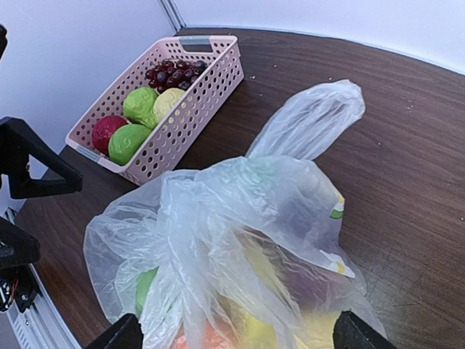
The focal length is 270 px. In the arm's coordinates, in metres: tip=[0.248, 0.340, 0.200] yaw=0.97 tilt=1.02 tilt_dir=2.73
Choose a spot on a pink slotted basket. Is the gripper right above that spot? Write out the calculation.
Pink slotted basket: at (202, 99)
Going straight down, the gripper lands at: (291, 335)
Error right in the picture ≈ -0.090 m
Error up in the picture ≈ 0.320 m
Picture right, in the arm's axes = (cos(yaw), sin(yaw)) = (cos(0.97), sin(0.97)) = (0.565, 0.825)
Picture up, in the arm's axes = (-sin(yaw), cos(yaw)) = (-0.825, 0.565)
Move = error right · picture right + error up · picture up = -0.090 · (0.565, 0.825) + 0.320 · (-0.825, 0.565) = (-0.315, 0.107) m
Target = tip + move = (0.248, 0.340) + (-0.315, 0.107) = (-0.067, 0.447) m
Length of the move = √((-0.315)² + 0.107²) = 0.333 m
Lined up (within 0.02 m)? 0.333 ≥ 0.02, so no
